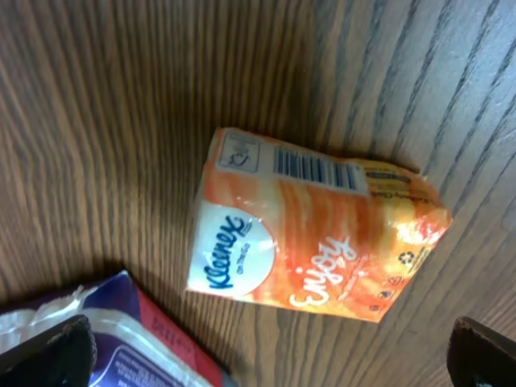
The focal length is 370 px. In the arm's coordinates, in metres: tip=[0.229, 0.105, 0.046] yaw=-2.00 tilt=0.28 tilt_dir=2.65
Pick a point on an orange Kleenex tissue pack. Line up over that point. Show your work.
Orange Kleenex tissue pack: pixel (321, 226)
Spot straight below the gripper: (270, 268)
Offset right in the picture ≈ 0.014 m
Offset up in the picture ≈ 0.014 m
Picture right, in the arm's axes = (cos(yaw), sin(yaw)) = (cos(-2.00), sin(-2.00)) = (-0.416, -0.909)
Picture up, in the arm's axes = (-sin(yaw), cos(yaw)) = (0.909, -0.416)
Move = offset right × picture right + offset up × picture up = 0.014 × (-0.416, -0.909) + 0.014 × (0.909, -0.416) = (0.007, -0.019) m
Target = tip + move = (0.229, 0.105) + (0.007, -0.019) = (0.236, 0.086) m
Distance to move = √(0.007² + (-0.019)²) = 0.02025 m
Lined up to begin with (within 0.02 m)? 0.02025 ≥ 0.02, so no
